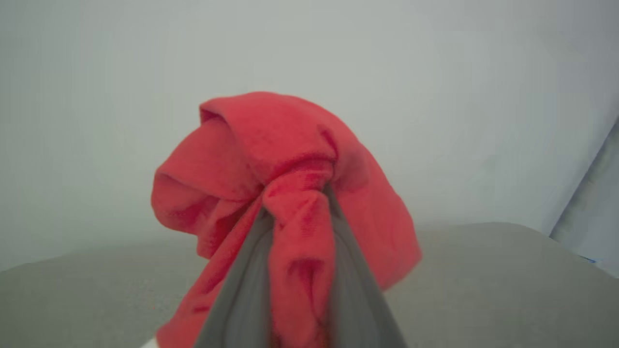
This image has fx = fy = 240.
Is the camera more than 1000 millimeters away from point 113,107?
no
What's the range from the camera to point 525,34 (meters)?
0.551 meters
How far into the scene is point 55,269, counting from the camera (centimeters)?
31.0 centimeters
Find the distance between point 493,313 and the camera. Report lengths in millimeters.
309 millimeters
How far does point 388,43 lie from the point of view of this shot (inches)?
19.2 inches
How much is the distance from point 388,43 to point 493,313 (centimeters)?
50.2 centimeters
